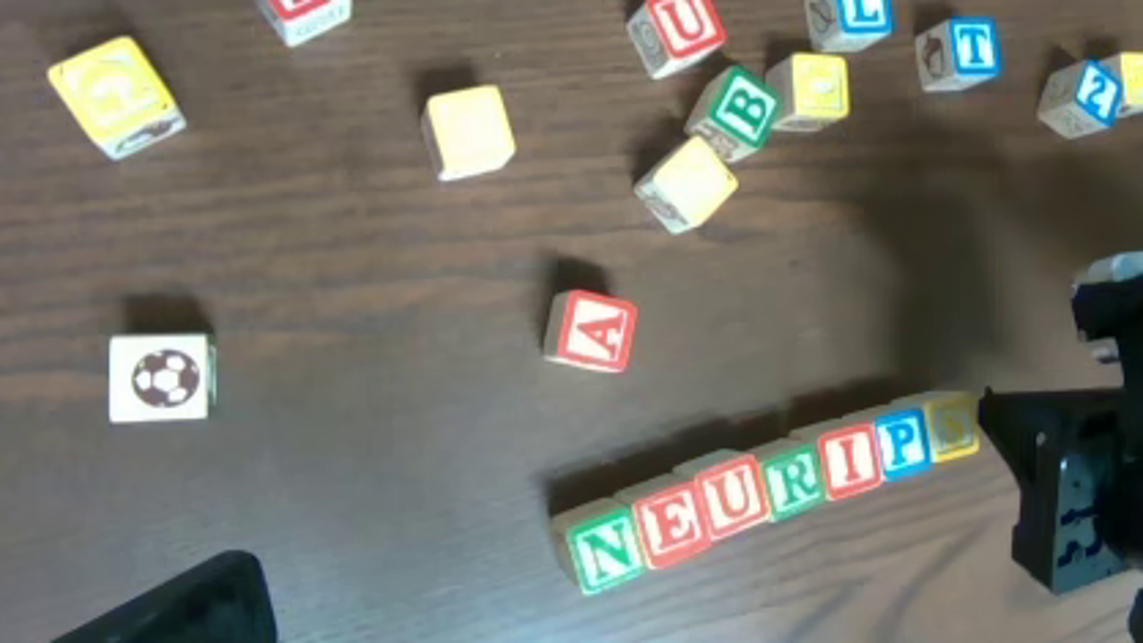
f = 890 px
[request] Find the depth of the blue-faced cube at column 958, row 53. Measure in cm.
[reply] Roughly 46.0 centimetres.
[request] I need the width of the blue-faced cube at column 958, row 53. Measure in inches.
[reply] Around 1.8 inches, I'd say.
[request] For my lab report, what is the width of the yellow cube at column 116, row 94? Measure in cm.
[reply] Around 3.0 centimetres across.
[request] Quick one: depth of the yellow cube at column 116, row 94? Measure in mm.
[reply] 316 millimetres.
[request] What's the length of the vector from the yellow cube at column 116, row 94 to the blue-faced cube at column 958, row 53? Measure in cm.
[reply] approx 37.7 centimetres
